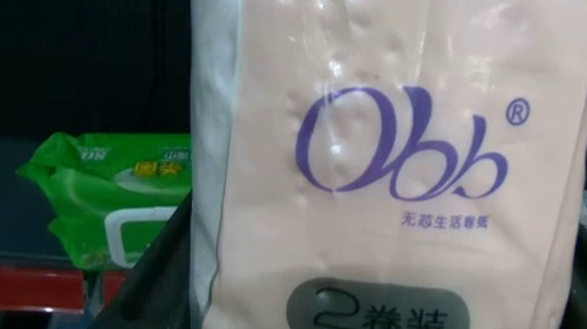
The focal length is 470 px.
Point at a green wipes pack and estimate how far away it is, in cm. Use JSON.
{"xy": [113, 178], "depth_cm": 32.0}
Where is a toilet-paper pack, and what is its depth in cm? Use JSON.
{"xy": [375, 205], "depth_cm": 7.2}
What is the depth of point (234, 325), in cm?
7.8
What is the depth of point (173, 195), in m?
0.329
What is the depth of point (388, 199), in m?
0.072
